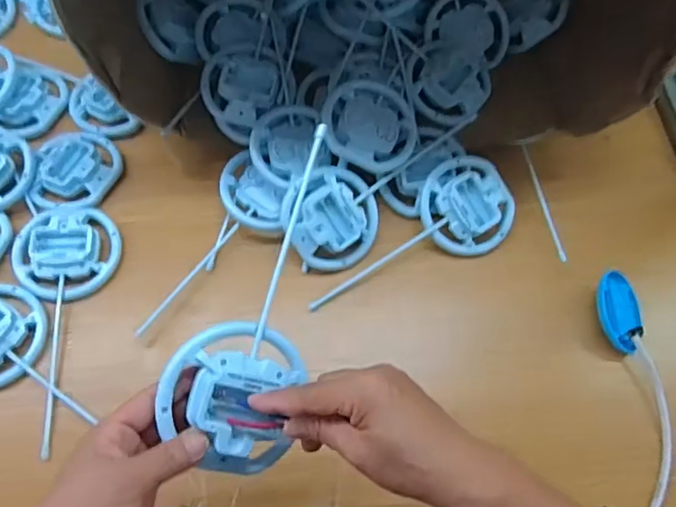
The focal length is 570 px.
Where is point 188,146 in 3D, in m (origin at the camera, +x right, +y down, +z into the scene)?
(-0.169, -0.121, 0.640)

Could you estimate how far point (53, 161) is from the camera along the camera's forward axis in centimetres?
63.0

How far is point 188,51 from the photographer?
2.165ft

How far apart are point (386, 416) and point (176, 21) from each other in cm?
53.5

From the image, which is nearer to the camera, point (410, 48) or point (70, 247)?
point (70, 247)

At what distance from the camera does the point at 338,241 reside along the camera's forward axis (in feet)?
1.904

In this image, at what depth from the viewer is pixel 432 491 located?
317mm

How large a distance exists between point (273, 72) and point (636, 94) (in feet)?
1.238

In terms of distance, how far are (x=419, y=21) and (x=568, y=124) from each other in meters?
0.216

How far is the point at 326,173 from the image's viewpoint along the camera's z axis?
58.6cm

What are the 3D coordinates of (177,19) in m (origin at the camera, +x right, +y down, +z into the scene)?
(-0.186, -0.271, 0.656)

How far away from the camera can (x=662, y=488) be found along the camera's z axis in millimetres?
502

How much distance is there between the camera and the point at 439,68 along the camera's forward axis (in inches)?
24.92

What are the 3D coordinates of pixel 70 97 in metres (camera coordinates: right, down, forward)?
(-0.325, -0.189, 0.687)

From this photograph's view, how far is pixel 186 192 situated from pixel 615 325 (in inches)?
18.55

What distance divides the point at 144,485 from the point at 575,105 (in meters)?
0.563

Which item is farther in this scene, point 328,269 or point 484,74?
point 484,74

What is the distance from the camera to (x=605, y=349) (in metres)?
0.583

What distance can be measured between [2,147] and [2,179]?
35 mm

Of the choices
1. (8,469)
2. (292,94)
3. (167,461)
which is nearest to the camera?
(167,461)

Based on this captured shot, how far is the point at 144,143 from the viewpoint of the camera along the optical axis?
2.152ft

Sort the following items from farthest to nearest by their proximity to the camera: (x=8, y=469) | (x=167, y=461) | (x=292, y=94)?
(x=292, y=94) → (x=8, y=469) → (x=167, y=461)

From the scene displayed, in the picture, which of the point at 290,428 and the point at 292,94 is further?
the point at 292,94
